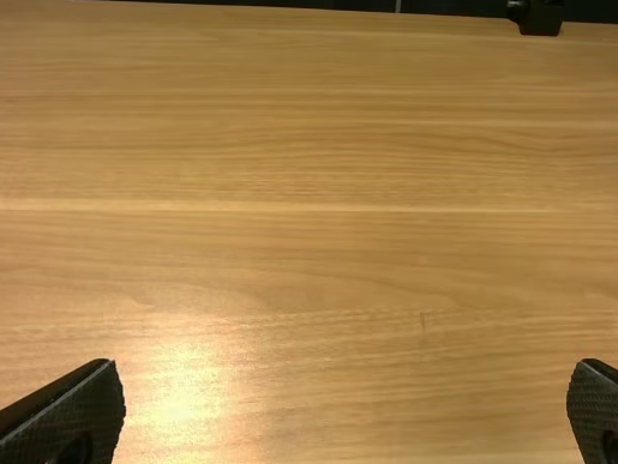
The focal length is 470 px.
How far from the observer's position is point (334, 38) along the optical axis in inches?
19.71

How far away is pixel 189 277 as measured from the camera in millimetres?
267

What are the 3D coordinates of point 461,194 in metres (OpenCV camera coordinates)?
(0.106, -0.026, 0.322)

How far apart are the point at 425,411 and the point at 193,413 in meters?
0.104

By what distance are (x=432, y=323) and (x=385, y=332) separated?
26mm

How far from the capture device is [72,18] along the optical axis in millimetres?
519

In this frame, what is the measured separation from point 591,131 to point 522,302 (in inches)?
8.51

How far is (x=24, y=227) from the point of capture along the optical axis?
0.961ft

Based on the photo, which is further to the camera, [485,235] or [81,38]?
[81,38]

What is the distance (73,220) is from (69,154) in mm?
74

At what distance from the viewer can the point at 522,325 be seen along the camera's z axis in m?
0.246

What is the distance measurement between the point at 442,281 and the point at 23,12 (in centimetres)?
53.8

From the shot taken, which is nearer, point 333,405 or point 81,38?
point 333,405

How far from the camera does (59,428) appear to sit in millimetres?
67

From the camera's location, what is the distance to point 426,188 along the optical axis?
32.5 centimetres

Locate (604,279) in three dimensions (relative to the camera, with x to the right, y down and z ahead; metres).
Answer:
(0.176, 0.029, 0.269)

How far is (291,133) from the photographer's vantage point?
371 millimetres

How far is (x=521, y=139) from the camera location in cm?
37.3

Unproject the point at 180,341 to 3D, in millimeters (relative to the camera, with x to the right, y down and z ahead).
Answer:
(-64, 54, 238)

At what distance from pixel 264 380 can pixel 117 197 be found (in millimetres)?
167

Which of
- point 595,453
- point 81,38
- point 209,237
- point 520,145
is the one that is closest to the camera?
point 595,453

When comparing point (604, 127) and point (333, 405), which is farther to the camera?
point (604, 127)

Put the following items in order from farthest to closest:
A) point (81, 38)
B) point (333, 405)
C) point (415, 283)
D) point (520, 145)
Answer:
point (81, 38), point (520, 145), point (415, 283), point (333, 405)
